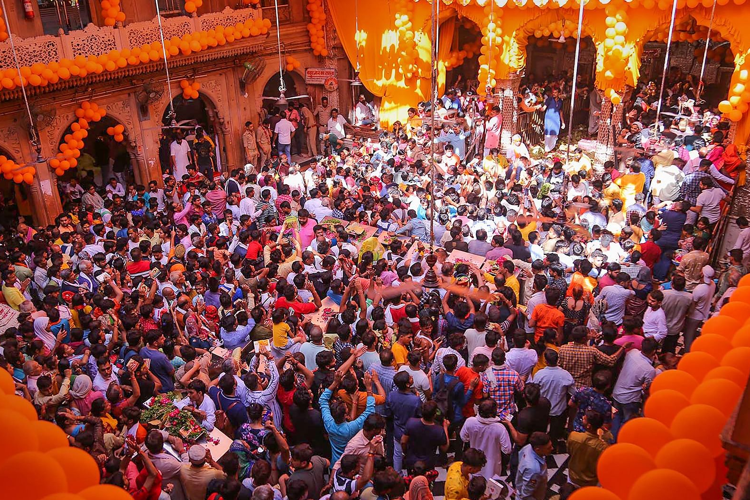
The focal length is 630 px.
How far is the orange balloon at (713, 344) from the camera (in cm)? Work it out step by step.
Endpoints: (695, 339), (730, 349)
Actual span ≈ 20.4 cm
Span in pixels = √((730 − 695)² + (349 − 339)²) = 36 px
Distance from the camera = focal length × actual span / span in pixels = 630 × 20.4 / 36 = 357.0 cm
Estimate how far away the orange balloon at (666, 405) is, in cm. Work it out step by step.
Endpoints: (650, 392), (685, 407)
Actual span ≈ 18.7 cm
Span in pixels = √((685 − 650)² + (407 − 392)²) = 38 px
Distance from the camera = focal length × actual span / span in pixels = 630 × 18.7 / 38 = 310.0 cm
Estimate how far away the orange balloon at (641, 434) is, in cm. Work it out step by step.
Endpoints: (622, 426), (667, 443)
Actual span ≈ 22.6 cm
Span in pixels = √((667 − 622)² + (443 − 426)²) = 48 px
Distance from the camera = focal length × actual span / span in pixels = 630 × 22.6 / 48 = 296.6 cm
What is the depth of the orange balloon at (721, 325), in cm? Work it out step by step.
Endpoints: (704, 323), (738, 329)
Actual span ≈ 20.7 cm
Span in pixels = √((738 − 704)² + (329 − 323)²) = 35 px
Distance from the camera = focal length × actual span / span in pixels = 630 × 20.7 / 35 = 372.6 cm
